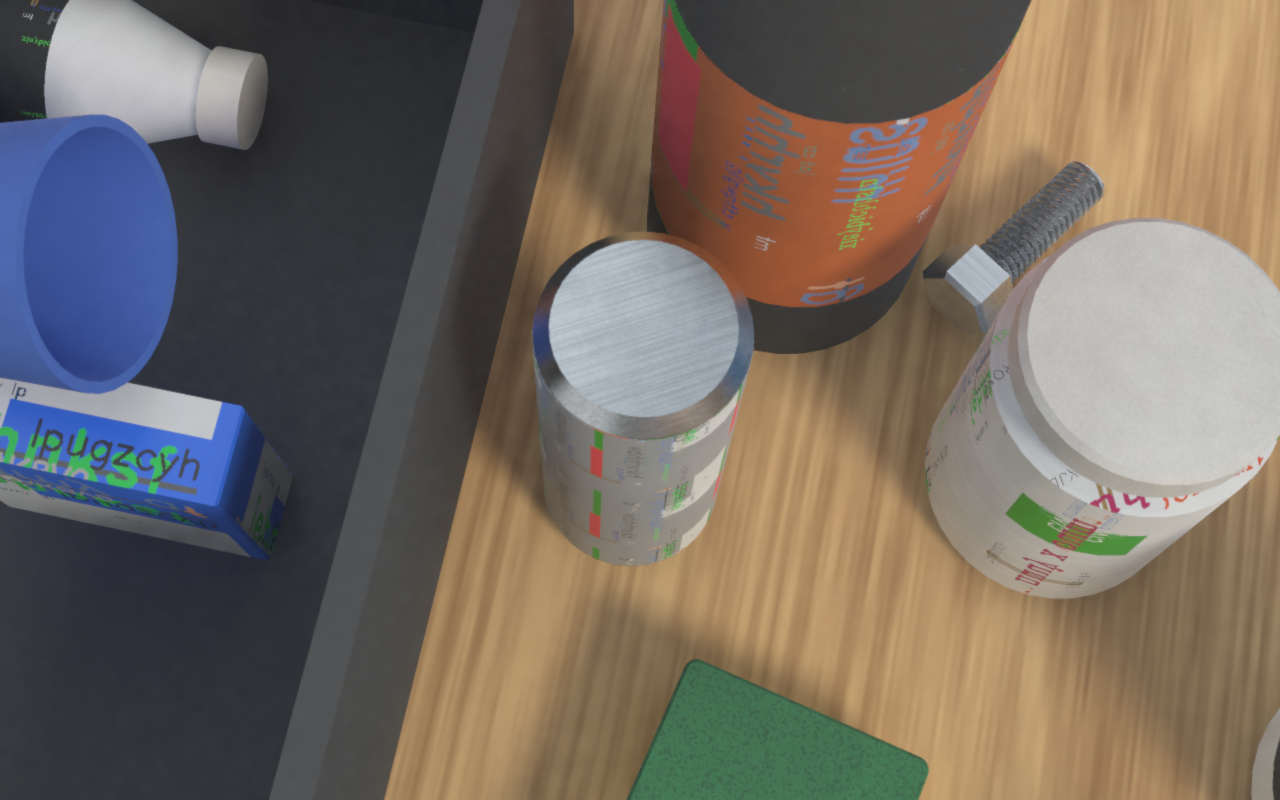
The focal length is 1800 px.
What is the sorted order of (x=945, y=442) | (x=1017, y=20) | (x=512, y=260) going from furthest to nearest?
(x=512, y=260), (x=945, y=442), (x=1017, y=20)

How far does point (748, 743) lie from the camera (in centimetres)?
49.2

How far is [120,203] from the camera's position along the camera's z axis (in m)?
0.473

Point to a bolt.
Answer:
(1008, 251)

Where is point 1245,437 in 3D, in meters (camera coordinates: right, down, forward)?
(0.147, 0.009, 0.438)

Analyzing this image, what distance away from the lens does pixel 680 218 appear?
517mm

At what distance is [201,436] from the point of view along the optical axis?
0.470 meters

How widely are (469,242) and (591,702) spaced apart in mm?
148

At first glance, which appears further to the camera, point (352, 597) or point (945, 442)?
point (945, 442)

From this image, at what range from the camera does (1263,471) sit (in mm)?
561

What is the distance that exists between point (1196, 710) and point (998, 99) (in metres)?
0.208

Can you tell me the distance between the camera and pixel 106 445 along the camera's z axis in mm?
469

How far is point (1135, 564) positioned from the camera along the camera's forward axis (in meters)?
0.509

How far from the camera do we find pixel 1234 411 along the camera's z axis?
17.33 inches

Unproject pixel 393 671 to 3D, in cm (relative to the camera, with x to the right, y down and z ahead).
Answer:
(-6.7, 7.3, 48.7)

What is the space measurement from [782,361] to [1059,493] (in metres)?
0.132

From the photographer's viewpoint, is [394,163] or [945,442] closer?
[945,442]

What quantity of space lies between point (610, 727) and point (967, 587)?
11.6 cm

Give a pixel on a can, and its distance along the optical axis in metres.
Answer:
(638, 392), 0.421 metres
